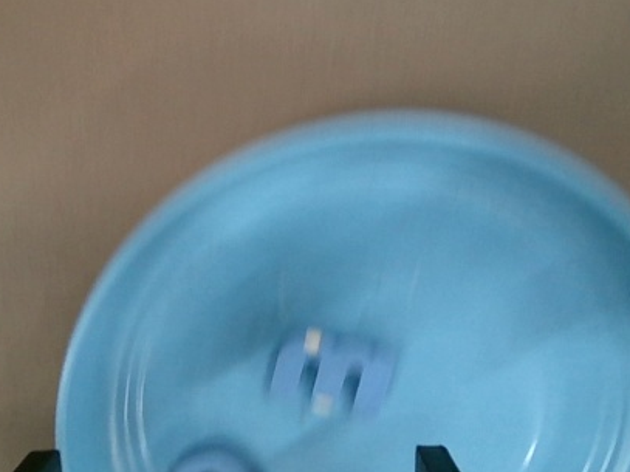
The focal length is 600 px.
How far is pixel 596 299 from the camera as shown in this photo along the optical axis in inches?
7.66

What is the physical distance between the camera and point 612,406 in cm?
20.2

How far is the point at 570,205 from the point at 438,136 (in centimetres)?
4.6

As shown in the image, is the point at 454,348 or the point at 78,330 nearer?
the point at 78,330

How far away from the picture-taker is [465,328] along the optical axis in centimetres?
19.9

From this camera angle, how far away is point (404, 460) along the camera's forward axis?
0.681ft

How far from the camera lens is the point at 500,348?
0.659ft

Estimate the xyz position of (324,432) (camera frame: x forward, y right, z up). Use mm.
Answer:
(204, 3, -67)

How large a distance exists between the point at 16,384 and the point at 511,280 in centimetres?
16.9

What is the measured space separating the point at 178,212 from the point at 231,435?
83mm

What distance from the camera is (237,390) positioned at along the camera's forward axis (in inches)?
7.81

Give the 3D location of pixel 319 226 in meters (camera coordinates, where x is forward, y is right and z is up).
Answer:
(0.187, 0.001, 0.003)

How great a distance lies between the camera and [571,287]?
0.640 feet

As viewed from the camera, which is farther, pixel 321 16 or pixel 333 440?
pixel 333 440

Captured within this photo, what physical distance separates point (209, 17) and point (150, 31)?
1.8cm

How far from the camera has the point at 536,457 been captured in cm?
20.8

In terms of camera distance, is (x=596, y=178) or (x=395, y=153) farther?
(x=596, y=178)

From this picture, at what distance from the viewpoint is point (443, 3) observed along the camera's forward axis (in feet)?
0.603

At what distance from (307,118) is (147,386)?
0.330 feet

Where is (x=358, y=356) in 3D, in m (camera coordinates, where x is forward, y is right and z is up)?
(0.192, 0.014, -0.039)

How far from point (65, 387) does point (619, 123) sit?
7.51 inches
